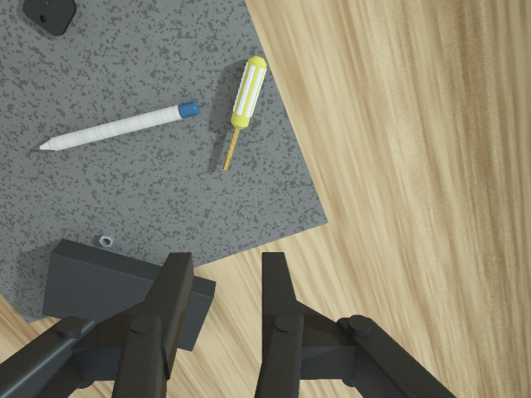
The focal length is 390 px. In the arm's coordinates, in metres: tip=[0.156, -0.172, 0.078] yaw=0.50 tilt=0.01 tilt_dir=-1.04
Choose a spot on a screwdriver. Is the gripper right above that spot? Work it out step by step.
Screwdriver: pixel (246, 100)
Where the gripper would land: (246, 116)
Offset right in the picture ≈ 0.000 m
Offset up in the picture ≈ 0.010 m
Picture right, in the arm's axes = (cos(yaw), sin(yaw)) = (cos(0.50), sin(0.50)) = (0.878, 0.479)
Picture up, in the arm's axes = (-sin(yaw), cos(yaw)) = (-0.479, 0.878)
Move = offset right · picture right + offset up · picture up = 0.000 · (0.878, 0.479) + 0.010 · (-0.479, 0.878) = (-0.005, 0.009) m
New position = tip + move = (0.156, -0.172) + (-0.005, 0.009) = (0.151, -0.163) m
Length of the move = √((-0.005)² + 0.009²) = 0.010 m
Lined up (within 0.02 m)? 0.010 < 0.02, so yes
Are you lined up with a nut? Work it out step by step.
Nut: pixel (104, 241)
Where the gripper would land: (246, 116)
Offset right in the picture ≈ -0.113 m
Offset up in the picture ≈ -0.103 m
Picture right, in the arm's axes = (cos(yaw), sin(yaw)) = (cos(0.50), sin(0.50)) = (0.878, 0.479)
Picture up, in the arm's axes = (-sin(yaw), cos(yaw)) = (-0.479, 0.878)
Move = offset right · picture right + offset up · picture up = -0.113 · (0.878, 0.479) + (-0.103) · (-0.479, 0.878) = (-0.050, -0.145) m
New position = tip + move = (0.156, -0.172) + (-0.050, -0.145) = (0.106, -0.317) m
Length of the move = √((-0.050)² + (-0.145)²) = 0.153 m
Lined up (within 0.02 m)? 0.153 ≥ 0.02, so no
